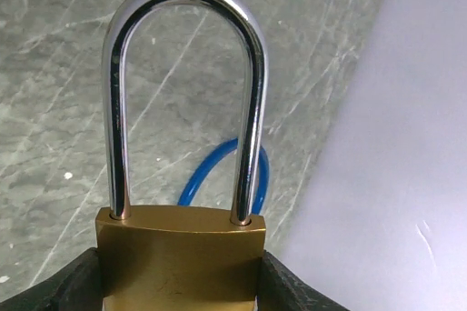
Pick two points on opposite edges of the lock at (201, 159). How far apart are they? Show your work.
Actual size ≈ 4.5 cm
Endpoints: (108, 158), (257, 161)
Size in pixels = √((257 - 108)² + (161 - 158)²) = 149 px
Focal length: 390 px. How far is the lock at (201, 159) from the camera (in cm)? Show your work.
Depth = focal length × actual size / size in pixels = 390 × 4.5 / 149 = 11.8 cm
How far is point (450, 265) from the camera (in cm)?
61.3
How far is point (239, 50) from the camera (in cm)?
41.3
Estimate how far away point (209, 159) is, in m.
0.44
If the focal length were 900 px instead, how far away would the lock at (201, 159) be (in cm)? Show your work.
Depth = focal length × actual size / size in pixels = 900 × 4.5 / 149 = 27.2 cm
